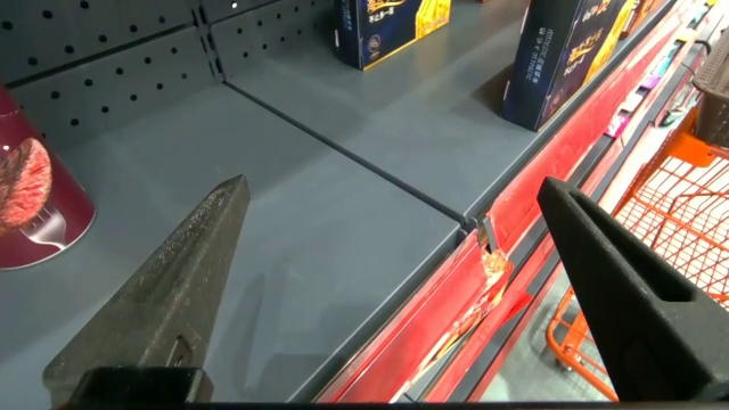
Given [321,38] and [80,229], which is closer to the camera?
[80,229]

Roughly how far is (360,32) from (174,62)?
0.563 feet

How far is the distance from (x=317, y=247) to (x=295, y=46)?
0.924 feet

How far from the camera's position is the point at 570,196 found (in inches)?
4.26

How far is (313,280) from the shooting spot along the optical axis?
0.215m

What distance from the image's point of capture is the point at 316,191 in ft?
0.864

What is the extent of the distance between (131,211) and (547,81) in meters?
0.309

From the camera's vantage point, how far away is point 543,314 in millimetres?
1088

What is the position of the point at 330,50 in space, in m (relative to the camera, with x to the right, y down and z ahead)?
(-0.036, -0.175, 0.407)

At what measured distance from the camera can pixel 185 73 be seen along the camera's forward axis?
34.4cm

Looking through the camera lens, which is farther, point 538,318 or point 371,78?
point 538,318

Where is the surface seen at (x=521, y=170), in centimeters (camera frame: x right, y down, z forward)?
(11.8, -3.0, 27.9)

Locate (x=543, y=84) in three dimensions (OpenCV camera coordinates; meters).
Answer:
(0.133, -0.093, 0.273)

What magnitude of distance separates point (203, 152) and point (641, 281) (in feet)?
0.963

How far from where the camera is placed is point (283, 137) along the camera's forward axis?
30.7 cm

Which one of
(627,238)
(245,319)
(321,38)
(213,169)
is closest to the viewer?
(627,238)

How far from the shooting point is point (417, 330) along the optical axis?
0.207 metres

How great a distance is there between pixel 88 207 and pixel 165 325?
0.225 m

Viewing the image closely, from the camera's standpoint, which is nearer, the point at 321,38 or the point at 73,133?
the point at 73,133

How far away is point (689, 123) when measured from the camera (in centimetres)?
51.3

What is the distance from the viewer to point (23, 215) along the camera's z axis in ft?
0.678

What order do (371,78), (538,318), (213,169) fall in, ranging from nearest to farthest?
(213,169), (371,78), (538,318)

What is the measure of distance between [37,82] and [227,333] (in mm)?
243
